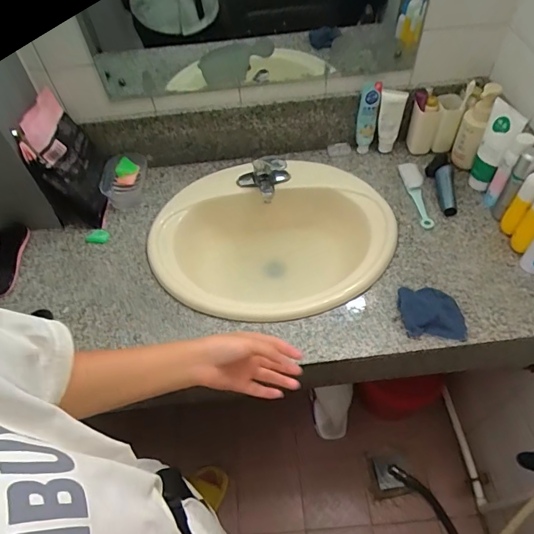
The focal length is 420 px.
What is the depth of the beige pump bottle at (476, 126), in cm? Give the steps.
Opposite edges: (492, 82), (456, 167)
True size ≈ 21.2 cm
Apparent size = √((492 - 456)² + (167 - 82)²) = 92 px
Depth = focal length · true size / apparent size = 420 · 21.2 / 92 = 96.8 cm
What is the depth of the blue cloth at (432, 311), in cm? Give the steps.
Opposite edges: (400, 316), (464, 317)
True size ≈ 11.8 cm
Apparent size = √((464 - 400)² + (317 - 316)²) = 64 px
Depth = focal length · true size / apparent size = 420 · 11.8 / 64 = 77.4 cm
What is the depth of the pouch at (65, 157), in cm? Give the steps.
Opposite edges: (29, 108), (102, 224)
True size ≈ 31.5 cm
Apparent size = √((102 - 29)² + (224 - 108)²) = 137 px
Depth = focal length · true size / apparent size = 420 · 31.5 / 137 = 96.6 cm
